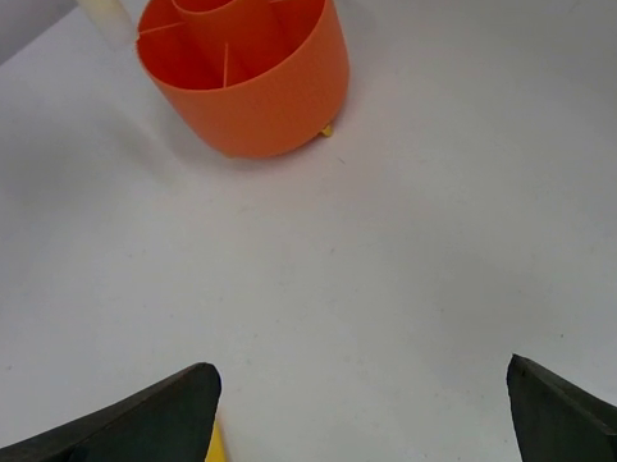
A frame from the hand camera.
required lateral move for the round orange plastic cup ... left
